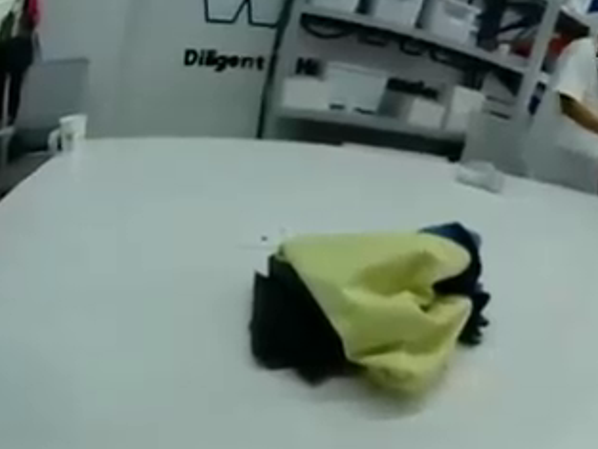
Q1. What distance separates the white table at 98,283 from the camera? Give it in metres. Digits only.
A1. 0.397

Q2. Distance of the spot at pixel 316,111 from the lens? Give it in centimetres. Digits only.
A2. 215.0

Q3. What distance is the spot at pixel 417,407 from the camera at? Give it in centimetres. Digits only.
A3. 27.8

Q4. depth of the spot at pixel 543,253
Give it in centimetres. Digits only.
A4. 61.8

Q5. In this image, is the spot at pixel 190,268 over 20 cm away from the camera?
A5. Yes

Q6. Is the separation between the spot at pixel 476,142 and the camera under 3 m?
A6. Yes

